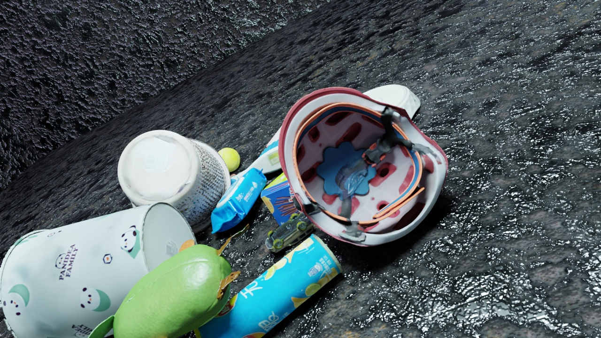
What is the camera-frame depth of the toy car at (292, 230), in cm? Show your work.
Edges: (267, 248), (308, 218)
Physical size across the line of sight ≈ 8.8 cm
Size in pixels = sqrt((308 - 267)^2 + (248 - 218)^2) = 51 px
Focal length ≈ 430 px
Distance from the camera = focal length * physical size / size in pixels = 430 * 8.8 / 51 = 74.2 cm
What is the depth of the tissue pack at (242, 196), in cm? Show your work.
Edges: (258, 169), (213, 233)
Physical size across the line of sight ≈ 16.5 cm
Size in pixels = sqrt((258 - 213)^2 + (233 - 169)^2) = 78 px
Distance from the camera = focal length * physical size / size in pixels = 430 * 16.5 / 78 = 91.0 cm
